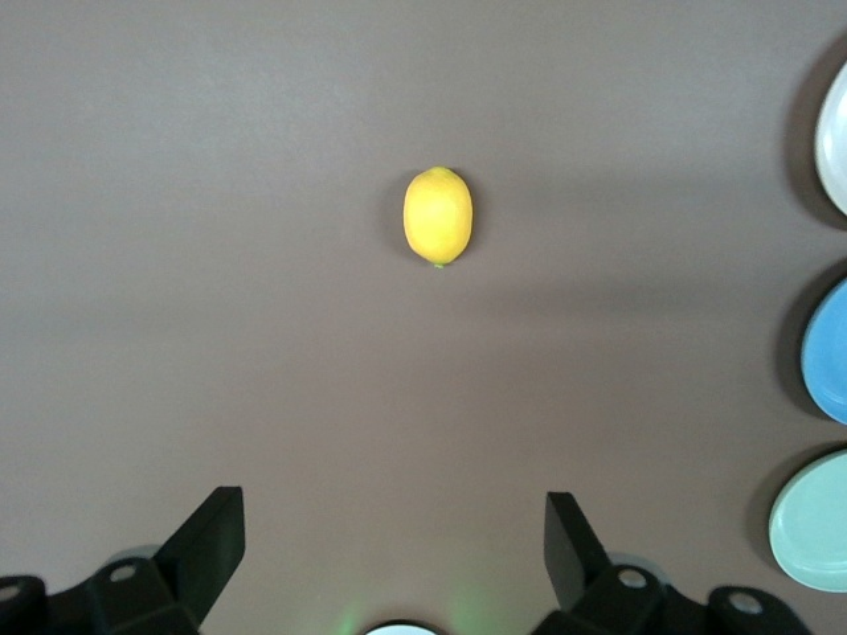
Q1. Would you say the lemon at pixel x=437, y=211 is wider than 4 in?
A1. Nope.

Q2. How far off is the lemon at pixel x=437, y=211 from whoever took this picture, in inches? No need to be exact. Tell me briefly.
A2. The lemon at pixel x=437, y=211 sits 17 in from the camera.

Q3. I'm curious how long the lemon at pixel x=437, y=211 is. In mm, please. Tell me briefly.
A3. Physically, the lemon at pixel x=437, y=211 is about 87 mm in length.

